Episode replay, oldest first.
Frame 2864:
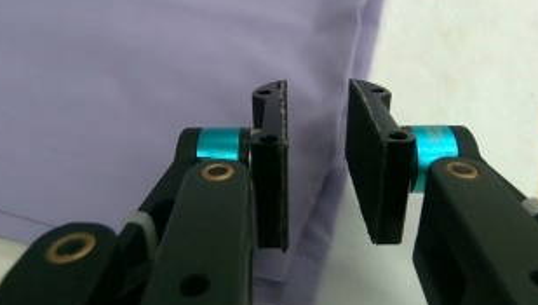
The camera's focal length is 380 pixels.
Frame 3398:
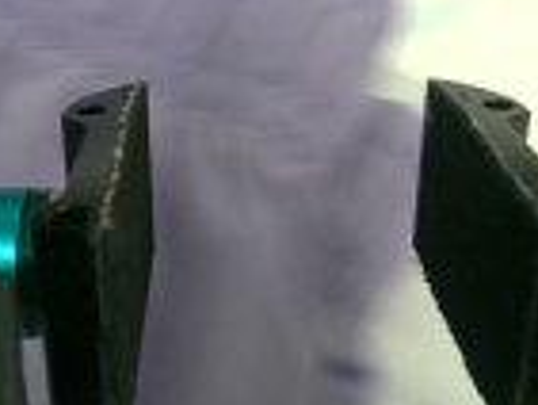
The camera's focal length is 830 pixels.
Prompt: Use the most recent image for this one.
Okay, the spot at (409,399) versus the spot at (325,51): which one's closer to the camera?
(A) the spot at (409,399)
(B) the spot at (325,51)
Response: A

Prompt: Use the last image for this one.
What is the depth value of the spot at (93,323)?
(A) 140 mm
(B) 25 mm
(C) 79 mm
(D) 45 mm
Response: C

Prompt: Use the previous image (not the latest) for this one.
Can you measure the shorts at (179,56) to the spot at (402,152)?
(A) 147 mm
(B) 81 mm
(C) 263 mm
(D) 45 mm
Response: B

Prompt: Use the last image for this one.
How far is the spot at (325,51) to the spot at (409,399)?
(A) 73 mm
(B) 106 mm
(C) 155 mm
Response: A

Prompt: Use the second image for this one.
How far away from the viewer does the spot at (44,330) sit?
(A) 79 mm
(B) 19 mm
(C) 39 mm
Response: A

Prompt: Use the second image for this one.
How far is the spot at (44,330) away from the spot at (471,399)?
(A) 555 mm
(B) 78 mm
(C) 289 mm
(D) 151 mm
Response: B

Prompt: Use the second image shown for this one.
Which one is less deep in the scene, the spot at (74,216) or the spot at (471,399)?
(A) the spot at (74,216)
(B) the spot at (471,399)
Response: A

